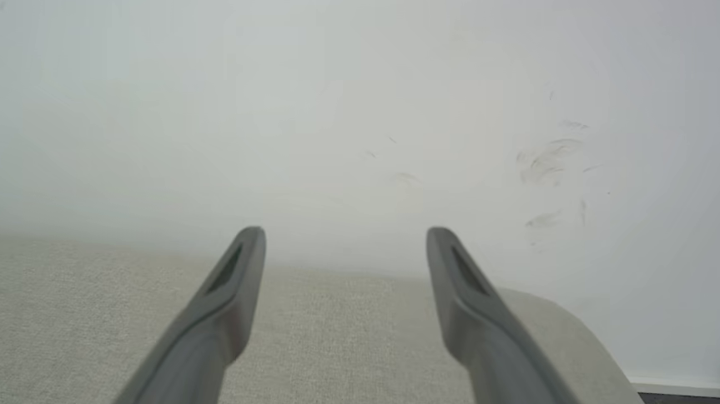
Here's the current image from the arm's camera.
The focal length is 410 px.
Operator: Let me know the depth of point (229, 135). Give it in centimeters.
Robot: Maybe 55.3 centimeters.
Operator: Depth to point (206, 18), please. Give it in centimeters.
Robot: The depth is 49.5 centimeters.
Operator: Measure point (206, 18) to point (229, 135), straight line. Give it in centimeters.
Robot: Around 14.6 centimeters.
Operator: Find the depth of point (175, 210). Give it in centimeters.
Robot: 60.0 centimeters, roughly.
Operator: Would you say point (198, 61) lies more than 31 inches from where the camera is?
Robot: no
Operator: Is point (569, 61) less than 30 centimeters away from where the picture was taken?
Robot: no
